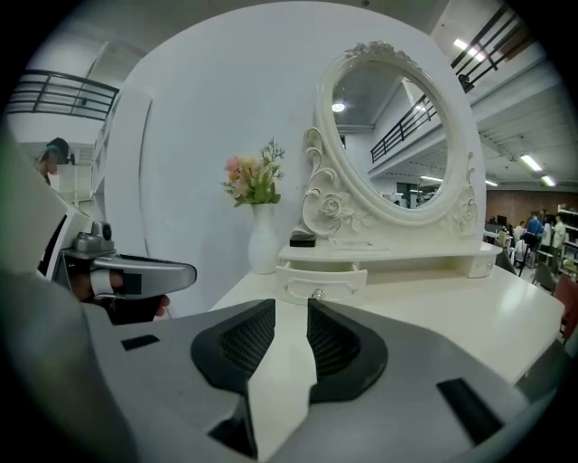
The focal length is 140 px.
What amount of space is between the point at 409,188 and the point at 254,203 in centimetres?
563.8

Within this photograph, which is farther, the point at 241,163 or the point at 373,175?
the point at 373,175

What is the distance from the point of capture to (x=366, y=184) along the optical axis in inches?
12.74

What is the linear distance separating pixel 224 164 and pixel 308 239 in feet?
1.355

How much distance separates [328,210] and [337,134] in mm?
212

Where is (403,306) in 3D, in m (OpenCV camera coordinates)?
(0.223, 0.147, 0.203)

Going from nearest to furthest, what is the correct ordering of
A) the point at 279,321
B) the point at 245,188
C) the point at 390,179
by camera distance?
the point at 279,321 → the point at 245,188 → the point at 390,179

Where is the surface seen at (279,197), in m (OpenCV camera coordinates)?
(-0.030, -0.096, 0.381)

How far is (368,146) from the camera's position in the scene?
419.4 cm

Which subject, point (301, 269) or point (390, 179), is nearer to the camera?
point (301, 269)

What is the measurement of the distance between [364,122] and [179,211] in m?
5.990

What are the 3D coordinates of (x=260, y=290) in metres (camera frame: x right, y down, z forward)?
(-0.069, 0.140, 0.304)

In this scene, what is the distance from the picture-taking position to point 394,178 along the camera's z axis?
388.5 cm

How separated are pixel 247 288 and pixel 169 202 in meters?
0.620

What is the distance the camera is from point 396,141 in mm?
2851

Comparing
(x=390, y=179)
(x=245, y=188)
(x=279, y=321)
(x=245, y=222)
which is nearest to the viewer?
(x=279, y=321)

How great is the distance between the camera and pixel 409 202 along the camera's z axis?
373.1 cm

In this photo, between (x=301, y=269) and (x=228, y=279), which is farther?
(x=228, y=279)

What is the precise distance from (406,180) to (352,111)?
3.046 metres

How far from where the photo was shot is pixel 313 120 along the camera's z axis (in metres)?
0.364

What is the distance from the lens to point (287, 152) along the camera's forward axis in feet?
1.317

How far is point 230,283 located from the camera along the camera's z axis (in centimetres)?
54.2

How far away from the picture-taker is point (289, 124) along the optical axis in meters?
0.381
